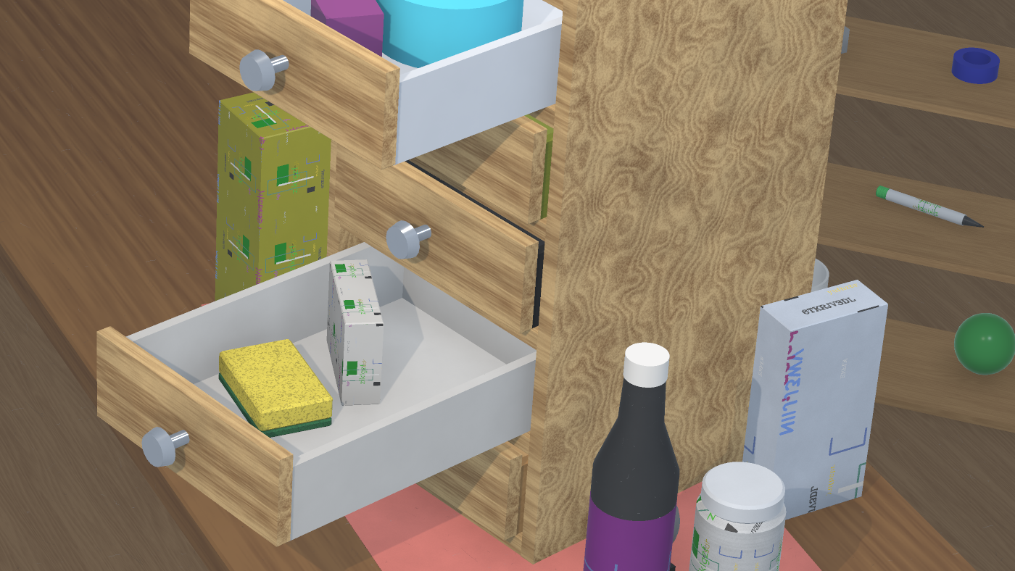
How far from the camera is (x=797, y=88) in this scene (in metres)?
2.444

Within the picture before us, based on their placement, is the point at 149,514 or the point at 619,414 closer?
the point at 619,414

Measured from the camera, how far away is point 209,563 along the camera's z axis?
2.482 metres

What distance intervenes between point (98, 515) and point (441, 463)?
135.3 cm

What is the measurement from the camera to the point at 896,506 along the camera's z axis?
8.405 feet

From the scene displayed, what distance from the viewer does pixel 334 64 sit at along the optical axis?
220.3 centimetres

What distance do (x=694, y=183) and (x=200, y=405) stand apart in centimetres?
38.7

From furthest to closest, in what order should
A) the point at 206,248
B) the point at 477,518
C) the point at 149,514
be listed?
the point at 149,514, the point at 206,248, the point at 477,518

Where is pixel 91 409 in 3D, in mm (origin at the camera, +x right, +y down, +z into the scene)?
(-470, 140, 3843)

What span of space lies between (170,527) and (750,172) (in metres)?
1.367

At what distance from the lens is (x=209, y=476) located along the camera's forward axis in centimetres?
232.7

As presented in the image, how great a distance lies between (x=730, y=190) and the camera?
2.441m

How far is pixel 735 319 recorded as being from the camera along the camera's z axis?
251.3cm

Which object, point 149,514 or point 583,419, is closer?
point 583,419

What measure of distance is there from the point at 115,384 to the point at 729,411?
47.7 cm

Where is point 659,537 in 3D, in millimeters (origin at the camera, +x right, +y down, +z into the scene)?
(104, 173, 2338)

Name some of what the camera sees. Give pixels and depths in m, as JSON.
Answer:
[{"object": "jar", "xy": [739, 519], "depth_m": 2.329}, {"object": "bottle", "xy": [635, 474], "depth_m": 2.309}]

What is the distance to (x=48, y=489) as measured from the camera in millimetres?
3704
